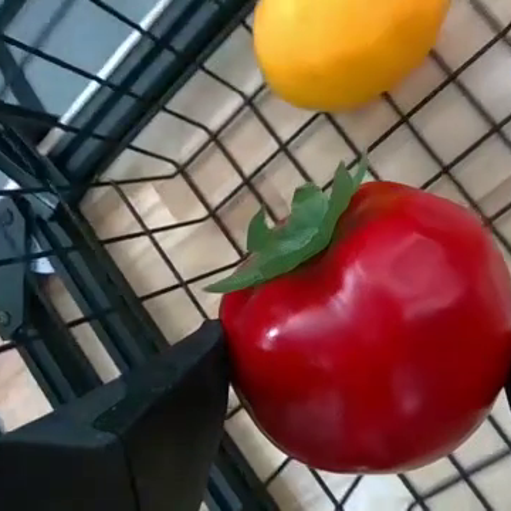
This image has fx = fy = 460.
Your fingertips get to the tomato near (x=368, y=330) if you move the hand 0.2 centimetres left, 1.5 centimetres up and 2.2 centimetres back.
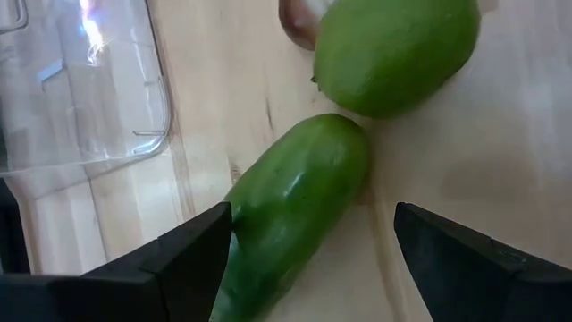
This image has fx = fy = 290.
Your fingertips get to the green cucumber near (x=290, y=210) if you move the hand 0.9 centimetres left, 0.3 centimetres up and 0.3 centimetres back.
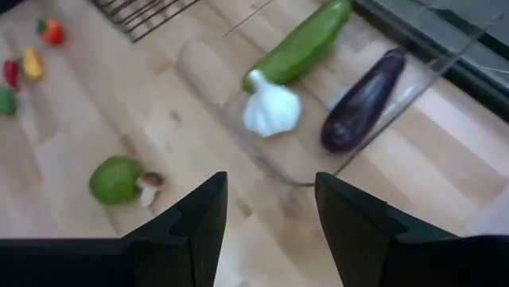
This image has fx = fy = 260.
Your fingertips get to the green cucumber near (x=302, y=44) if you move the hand 4.4 centimetres right, 5.7 centimetres up and 21.1 centimetres forward.
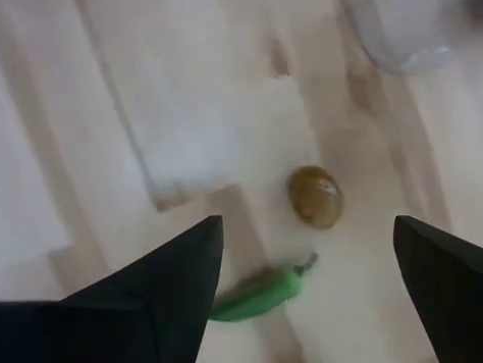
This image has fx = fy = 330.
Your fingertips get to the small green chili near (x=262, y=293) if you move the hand 2.2 centimetres left, 5.4 centimetres down and 3.6 centimetres forward.
